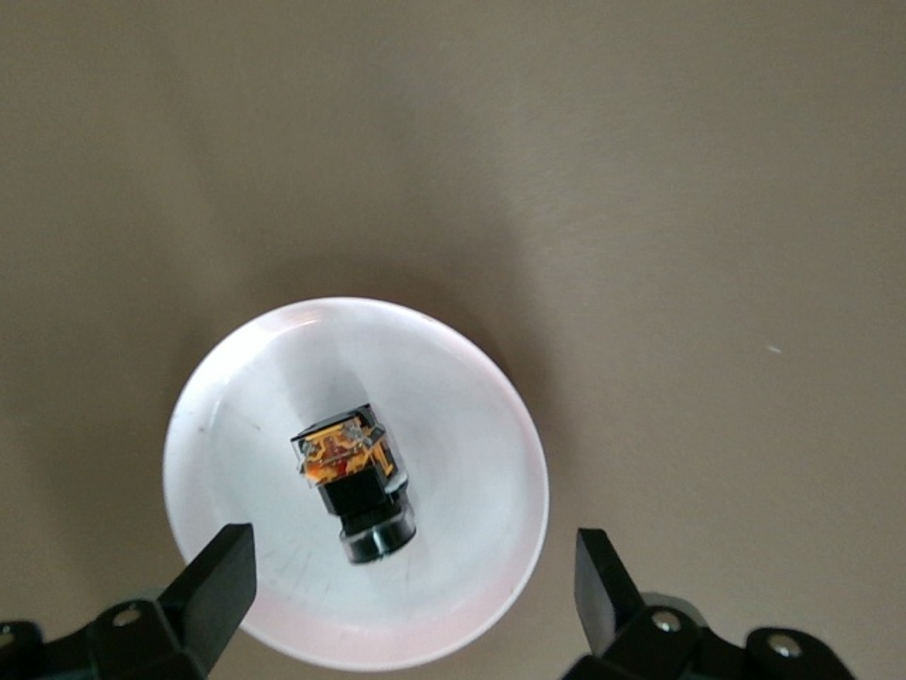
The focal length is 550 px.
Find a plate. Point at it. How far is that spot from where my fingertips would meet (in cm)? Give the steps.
Where the fingertips would meet: pixel (420, 541), depth ~ 16.4 cm
Plate: pixel (313, 360), depth ~ 25.9 cm
Ahead = object depth - fingertip depth = 25.9 - 16.4 = 9.5 cm
Right of the fingertips ~ -5.7 cm
Down from the fingertips ~ -5.1 cm
Total distance = sqrt(ahead**2 + right**2 + down**2) = sqrt(9.5**2 + (-5.7)**2 + (-5.1)**2) = 12.2 cm
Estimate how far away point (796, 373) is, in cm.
25.1
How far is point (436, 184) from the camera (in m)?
0.250
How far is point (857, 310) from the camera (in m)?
0.245
